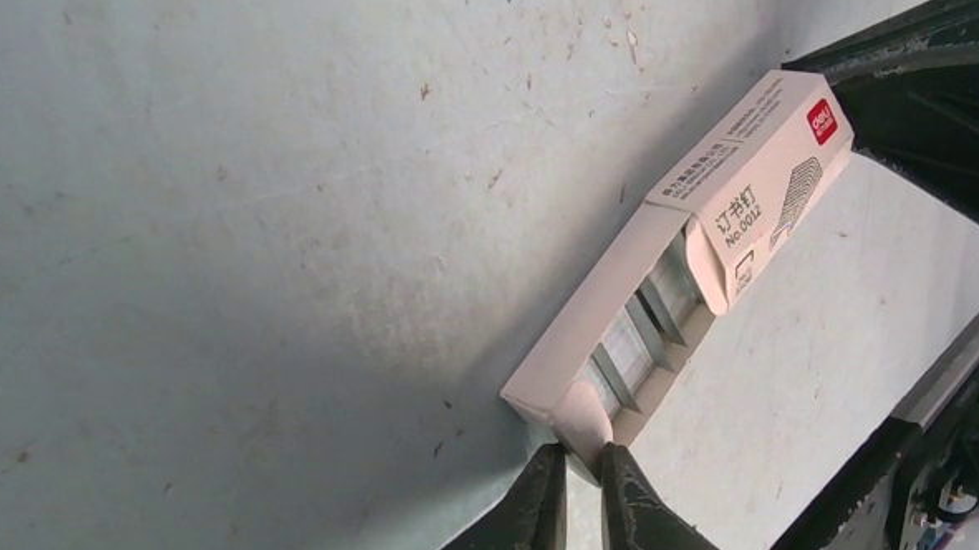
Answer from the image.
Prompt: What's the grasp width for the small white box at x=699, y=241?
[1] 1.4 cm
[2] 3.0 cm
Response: [2] 3.0 cm

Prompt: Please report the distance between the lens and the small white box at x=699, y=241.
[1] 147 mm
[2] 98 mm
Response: [1] 147 mm

